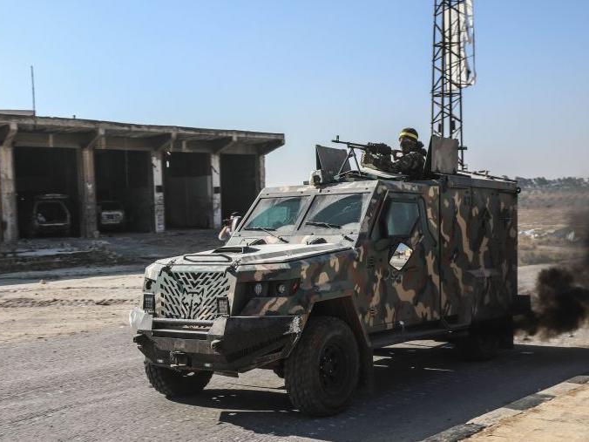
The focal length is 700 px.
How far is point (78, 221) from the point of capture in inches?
1129

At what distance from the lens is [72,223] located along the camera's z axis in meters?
29.3

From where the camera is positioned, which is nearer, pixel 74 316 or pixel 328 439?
pixel 328 439

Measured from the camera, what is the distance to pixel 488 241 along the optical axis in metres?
9.04

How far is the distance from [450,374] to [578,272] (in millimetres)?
4045

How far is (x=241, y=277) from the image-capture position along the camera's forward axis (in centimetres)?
583

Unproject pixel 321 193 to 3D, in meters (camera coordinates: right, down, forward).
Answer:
(0.29, -0.29, 7.47)

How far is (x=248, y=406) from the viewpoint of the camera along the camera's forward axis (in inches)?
258

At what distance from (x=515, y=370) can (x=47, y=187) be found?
96.8 ft

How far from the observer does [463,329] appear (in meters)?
8.29

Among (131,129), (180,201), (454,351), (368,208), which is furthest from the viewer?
(180,201)

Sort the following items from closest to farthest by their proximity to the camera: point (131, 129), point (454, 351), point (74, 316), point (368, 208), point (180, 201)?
point (368, 208) < point (454, 351) < point (74, 316) < point (131, 129) < point (180, 201)

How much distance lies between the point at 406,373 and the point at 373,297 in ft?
6.06

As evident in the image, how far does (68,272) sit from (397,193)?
1451cm

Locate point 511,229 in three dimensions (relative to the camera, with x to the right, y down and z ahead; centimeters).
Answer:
(295, 12, 961)

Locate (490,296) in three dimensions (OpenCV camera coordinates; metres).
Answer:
(2.45, 0.95, 8.83)

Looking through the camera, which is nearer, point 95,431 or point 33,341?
point 95,431

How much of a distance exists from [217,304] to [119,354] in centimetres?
369

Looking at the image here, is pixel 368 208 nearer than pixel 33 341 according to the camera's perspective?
Yes

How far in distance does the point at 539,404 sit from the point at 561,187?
41355 mm

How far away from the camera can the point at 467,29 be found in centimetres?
2624

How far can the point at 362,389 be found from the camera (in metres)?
6.47

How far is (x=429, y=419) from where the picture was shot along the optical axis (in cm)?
610
